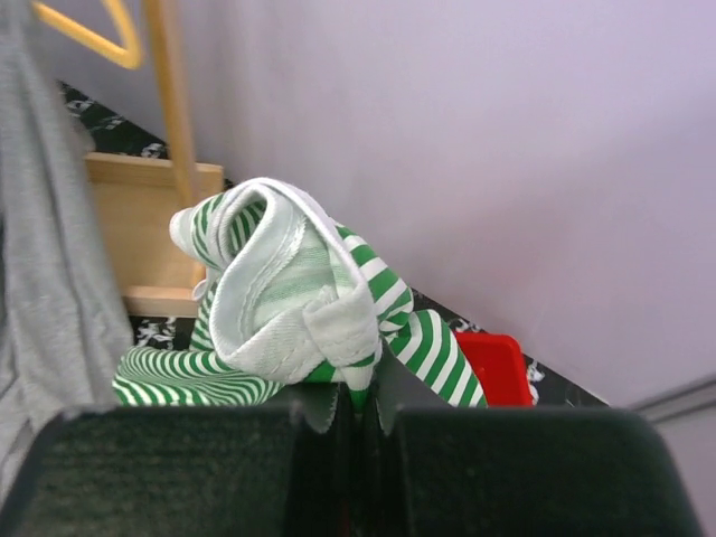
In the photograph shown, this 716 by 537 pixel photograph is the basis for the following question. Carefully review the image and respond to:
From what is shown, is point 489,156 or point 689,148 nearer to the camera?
point 689,148

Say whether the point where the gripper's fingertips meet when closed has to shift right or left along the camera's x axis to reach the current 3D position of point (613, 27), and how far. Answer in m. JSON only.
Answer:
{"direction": "right", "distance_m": 0.196}

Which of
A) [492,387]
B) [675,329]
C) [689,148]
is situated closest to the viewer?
[689,148]

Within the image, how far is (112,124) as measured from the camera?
0.75 metres

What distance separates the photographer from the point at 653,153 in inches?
15.08

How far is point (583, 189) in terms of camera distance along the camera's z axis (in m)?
0.44

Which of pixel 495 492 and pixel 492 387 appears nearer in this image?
pixel 495 492

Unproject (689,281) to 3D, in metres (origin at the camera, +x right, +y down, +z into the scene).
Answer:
(0.340, 0.008, 0.449)

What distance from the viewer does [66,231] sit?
42.8 cm

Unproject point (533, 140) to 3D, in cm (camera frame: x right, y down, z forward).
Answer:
(16.8, -13.1, 42.8)

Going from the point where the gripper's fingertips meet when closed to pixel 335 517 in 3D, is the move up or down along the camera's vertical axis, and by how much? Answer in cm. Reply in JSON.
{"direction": "down", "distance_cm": 1.8}

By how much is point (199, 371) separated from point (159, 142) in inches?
28.18

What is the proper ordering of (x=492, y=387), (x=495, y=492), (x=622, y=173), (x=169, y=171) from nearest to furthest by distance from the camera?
(x=495, y=492)
(x=622, y=173)
(x=492, y=387)
(x=169, y=171)

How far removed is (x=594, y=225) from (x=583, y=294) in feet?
0.35

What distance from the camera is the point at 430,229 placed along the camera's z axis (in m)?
0.58

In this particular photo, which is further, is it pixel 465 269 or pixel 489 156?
pixel 465 269

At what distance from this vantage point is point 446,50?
0.41m

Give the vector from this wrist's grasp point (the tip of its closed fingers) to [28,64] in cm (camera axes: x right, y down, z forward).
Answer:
(-24.0, -17.0, 16.4)

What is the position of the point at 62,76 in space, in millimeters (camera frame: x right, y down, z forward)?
(-538, -352, 775)

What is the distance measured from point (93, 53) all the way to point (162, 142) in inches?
6.40

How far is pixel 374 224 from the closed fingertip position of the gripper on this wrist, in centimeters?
49.0

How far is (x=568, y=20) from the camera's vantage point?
0.35 m

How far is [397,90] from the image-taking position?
0.46 m

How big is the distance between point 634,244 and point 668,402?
253mm

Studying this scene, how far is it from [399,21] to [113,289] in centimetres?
41.4

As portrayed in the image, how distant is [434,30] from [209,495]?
0.45m

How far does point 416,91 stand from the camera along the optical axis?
0.45 metres
